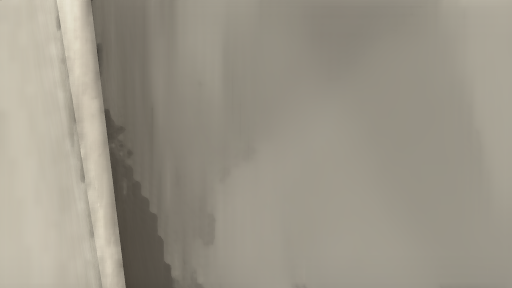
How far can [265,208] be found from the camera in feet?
0.534

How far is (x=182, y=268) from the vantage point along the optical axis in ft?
1.161

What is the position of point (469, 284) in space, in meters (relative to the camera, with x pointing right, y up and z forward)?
(0.056, -0.037, 0.076)

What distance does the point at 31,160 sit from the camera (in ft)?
0.369

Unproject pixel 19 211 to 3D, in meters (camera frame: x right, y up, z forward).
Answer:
(-0.067, -0.019, 0.083)

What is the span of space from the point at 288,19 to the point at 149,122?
33.0 centimetres

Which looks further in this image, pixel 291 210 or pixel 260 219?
pixel 260 219

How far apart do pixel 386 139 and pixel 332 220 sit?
4.3 cm

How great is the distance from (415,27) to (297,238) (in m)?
0.101

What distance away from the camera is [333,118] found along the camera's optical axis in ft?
0.361

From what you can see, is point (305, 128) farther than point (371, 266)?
Yes

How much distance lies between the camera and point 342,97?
105 millimetres

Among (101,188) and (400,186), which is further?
(101,188)

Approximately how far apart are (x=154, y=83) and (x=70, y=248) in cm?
20.8

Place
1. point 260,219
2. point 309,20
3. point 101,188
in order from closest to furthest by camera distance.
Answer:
1. point 309,20
2. point 260,219
3. point 101,188

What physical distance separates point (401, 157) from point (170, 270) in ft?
1.351

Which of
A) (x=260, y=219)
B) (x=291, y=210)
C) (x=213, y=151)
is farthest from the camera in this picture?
(x=213, y=151)

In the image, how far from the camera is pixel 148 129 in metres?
0.423

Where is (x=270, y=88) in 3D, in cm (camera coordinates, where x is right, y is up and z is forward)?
(0.7, 2.7, 14.3)

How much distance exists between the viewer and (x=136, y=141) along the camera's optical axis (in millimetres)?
537

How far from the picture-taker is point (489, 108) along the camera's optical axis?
0.068 metres

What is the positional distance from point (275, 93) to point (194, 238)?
206 mm

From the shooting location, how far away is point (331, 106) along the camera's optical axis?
0.110m
